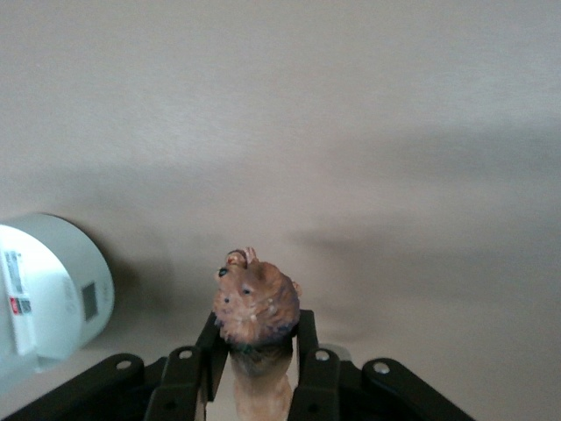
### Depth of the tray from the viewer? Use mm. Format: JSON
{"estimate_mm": null}

